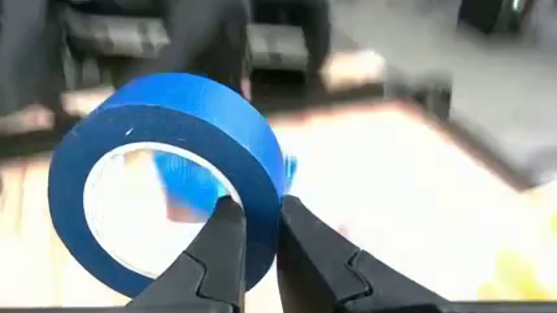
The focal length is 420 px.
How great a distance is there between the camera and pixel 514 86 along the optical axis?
2743 millimetres

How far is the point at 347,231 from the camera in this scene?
483 millimetres

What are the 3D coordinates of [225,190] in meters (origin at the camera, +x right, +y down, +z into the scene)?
(-0.014, 0.008, 0.106)

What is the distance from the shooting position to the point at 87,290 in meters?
0.40

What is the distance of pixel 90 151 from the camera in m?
0.10

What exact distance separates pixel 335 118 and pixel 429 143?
0.14 meters

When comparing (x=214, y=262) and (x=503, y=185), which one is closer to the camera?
(x=214, y=262)

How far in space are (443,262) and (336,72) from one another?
44.2 cm

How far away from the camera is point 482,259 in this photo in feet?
1.51

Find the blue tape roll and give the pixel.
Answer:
(170, 177)

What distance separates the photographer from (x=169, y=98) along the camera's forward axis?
0.10m

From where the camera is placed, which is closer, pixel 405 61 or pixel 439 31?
pixel 405 61

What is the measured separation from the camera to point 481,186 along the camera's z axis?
55.7 centimetres

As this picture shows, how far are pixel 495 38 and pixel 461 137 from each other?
3.21 meters

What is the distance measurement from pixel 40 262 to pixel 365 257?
446 millimetres

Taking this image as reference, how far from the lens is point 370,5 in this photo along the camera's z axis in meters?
4.10

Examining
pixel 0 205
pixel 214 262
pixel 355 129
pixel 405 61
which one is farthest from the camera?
pixel 405 61

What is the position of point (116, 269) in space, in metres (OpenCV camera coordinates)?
(-0.046, 0.032, 0.116)
